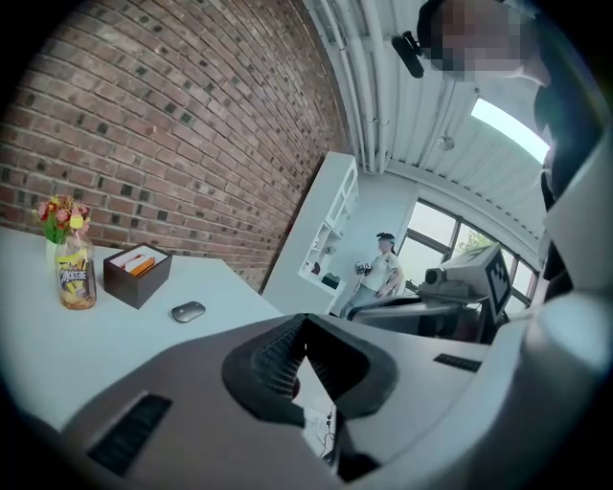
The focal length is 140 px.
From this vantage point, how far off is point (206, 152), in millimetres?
515 millimetres from the camera.
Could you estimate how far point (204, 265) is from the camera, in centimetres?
Maybe 63.0 centimetres.
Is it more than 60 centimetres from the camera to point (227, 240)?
Yes
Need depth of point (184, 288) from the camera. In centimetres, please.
About 41.1 centimetres.
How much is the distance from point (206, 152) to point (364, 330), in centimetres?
~80.5 centimetres
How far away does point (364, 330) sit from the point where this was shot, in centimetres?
7.4 centimetres, roughly.
